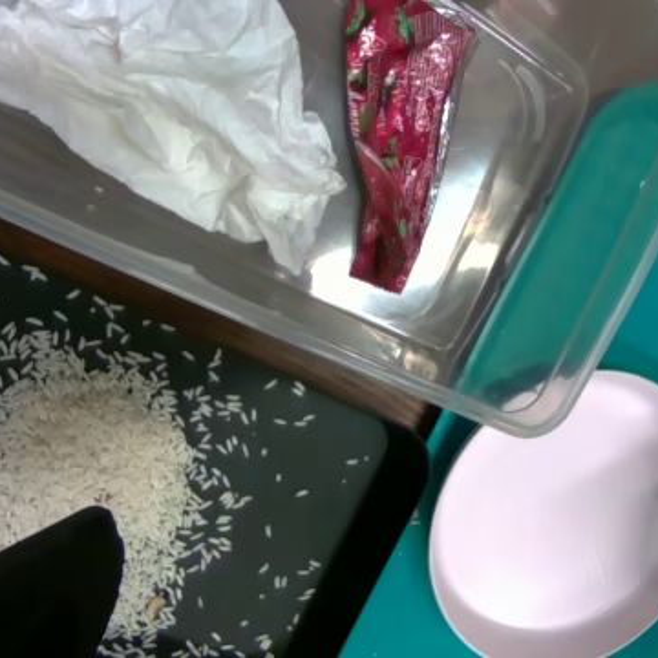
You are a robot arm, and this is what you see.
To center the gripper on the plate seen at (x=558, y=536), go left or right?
right
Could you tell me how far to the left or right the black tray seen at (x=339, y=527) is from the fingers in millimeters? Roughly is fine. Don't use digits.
thirty-seven millimetres to the left
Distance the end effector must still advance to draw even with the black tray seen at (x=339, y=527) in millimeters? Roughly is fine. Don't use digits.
one hundred seventy-two millimetres
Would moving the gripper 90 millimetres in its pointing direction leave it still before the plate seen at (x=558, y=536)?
yep
